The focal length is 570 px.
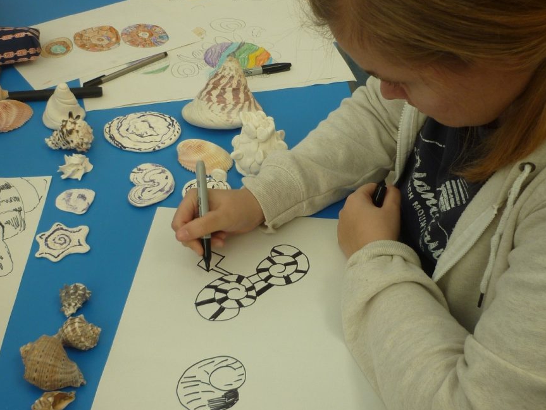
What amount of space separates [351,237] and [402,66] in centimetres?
28

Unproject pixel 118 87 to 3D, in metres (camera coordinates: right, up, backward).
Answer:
(-0.28, 0.21, -1.04)

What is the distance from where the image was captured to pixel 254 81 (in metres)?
1.06

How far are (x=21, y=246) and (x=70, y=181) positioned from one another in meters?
0.13

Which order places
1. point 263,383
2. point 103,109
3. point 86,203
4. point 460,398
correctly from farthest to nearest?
point 103,109, point 86,203, point 263,383, point 460,398

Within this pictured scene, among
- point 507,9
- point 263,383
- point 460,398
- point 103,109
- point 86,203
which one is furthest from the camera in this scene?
point 103,109

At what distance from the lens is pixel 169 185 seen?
0.86 meters

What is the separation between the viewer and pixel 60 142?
0.91 meters

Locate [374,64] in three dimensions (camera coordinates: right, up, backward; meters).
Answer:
(0.10, 0.14, -0.56)

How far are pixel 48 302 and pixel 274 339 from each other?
283 millimetres

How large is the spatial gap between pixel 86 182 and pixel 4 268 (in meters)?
0.18

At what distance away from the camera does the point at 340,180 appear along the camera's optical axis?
855 millimetres

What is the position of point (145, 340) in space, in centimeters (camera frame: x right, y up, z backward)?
(-15, -16, -68)

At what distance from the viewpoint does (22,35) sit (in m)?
1.06

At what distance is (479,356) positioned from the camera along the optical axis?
0.52 meters

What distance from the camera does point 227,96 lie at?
95 cm

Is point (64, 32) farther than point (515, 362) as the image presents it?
Yes

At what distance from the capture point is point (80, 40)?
114cm

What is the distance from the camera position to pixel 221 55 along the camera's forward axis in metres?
1.11

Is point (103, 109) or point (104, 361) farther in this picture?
point (103, 109)

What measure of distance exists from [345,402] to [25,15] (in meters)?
1.04

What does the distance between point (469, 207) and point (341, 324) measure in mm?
206

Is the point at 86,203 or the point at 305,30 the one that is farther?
the point at 305,30
